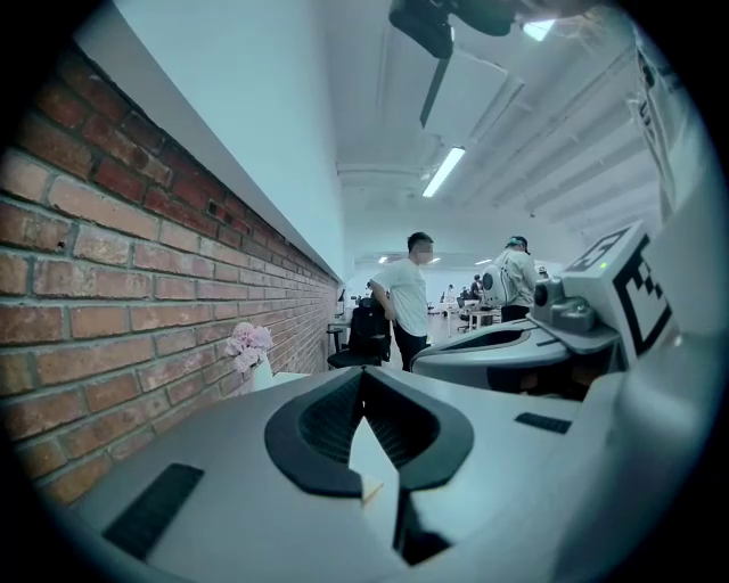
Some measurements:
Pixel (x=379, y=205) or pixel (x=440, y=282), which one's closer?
pixel (x=379, y=205)

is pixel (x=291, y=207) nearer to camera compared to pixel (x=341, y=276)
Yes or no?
yes

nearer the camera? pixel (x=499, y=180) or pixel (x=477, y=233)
pixel (x=499, y=180)

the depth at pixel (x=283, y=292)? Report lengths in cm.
around 88 cm

